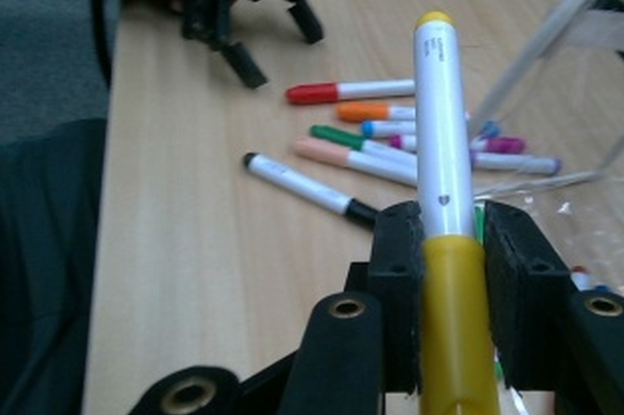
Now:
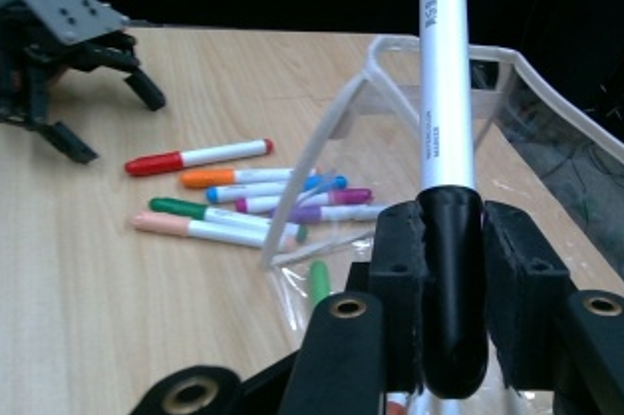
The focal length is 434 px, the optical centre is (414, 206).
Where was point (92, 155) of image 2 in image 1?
[262, 79]
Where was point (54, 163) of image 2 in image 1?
[226, 85]
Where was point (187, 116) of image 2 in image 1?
[339, 51]
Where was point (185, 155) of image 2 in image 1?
[342, 88]
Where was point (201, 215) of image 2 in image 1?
[359, 147]
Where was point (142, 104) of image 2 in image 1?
[300, 36]
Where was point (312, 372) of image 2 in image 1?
on the gripper
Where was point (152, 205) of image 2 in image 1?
[312, 132]
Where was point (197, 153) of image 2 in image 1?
[353, 87]
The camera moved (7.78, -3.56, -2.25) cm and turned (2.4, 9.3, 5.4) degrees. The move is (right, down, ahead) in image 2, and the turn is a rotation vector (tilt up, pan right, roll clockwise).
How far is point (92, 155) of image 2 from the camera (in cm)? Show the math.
Match in image 1: (262, 79)
Lens distortion: small
Without the rotation = (262, 79) rotated by (-2.4, -9.3, -5.4) degrees = (168, 109)
Shift in x = 168 - 92 = 76 px
Pixels from centre = 168 - 414 = -246 px
Depth = (focal length * move right - pixels from centre * move ahead) / shift = (434 * 7.78 - (-246) * (-2.25)) / 76 = (3376.52 - 553.5) / 76 = 2823.02 / 76 = 37.1 cm
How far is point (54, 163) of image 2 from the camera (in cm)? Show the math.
Match in image 1: (226, 85)
Lens distortion: small
Without the rotation = (226, 85) rotated by (-2.4, -9.3, -5.4) degrees = (127, 117)
Shift in x = 127 - 54 = 73 px
Pixels from centre = 127 - 414 = -287 px
Depth = (focal length * move right - pixels from centre * move ahead) / shift = (434 * 7.78 - (-287) * (-2.25)) / 73 = (3376.52 - 645.75) / 73 = 2730.77 / 73 = 37.4 cm
